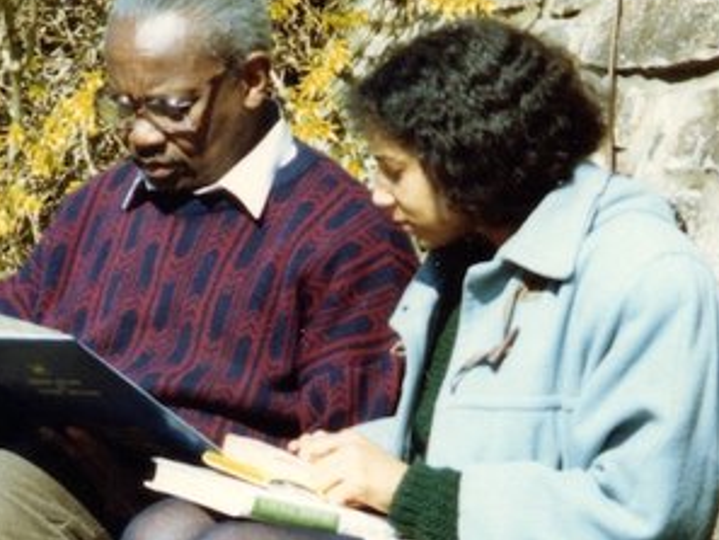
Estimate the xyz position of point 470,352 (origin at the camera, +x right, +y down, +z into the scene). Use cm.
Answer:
(15, 11, 273)

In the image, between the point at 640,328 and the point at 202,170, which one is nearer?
the point at 640,328

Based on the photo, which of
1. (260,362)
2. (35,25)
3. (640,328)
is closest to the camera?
(640,328)

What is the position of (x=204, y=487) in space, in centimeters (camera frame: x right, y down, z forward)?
(-20, 28, 256)

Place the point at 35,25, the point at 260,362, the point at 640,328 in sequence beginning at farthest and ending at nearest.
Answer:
the point at 35,25
the point at 260,362
the point at 640,328

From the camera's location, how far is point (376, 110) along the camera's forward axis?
2720mm

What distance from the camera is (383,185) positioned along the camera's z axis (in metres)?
2.77

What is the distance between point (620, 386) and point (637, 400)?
34mm

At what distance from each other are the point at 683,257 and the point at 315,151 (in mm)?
854

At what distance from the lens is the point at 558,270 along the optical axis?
8.53 feet

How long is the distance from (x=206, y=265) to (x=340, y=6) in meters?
1.45

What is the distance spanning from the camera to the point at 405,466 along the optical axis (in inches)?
103

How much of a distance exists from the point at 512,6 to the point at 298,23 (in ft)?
2.26

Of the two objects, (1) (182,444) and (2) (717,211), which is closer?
(1) (182,444)

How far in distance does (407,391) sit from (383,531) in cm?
31

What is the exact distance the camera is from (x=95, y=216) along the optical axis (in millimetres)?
3282

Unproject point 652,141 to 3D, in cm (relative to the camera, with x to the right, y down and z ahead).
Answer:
(50, -22, 342)

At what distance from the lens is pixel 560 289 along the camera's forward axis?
2.62m

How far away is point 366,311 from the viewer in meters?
3.00

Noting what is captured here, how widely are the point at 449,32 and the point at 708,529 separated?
0.77 metres

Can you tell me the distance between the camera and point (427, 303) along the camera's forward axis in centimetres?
286

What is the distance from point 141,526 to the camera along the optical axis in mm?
2621
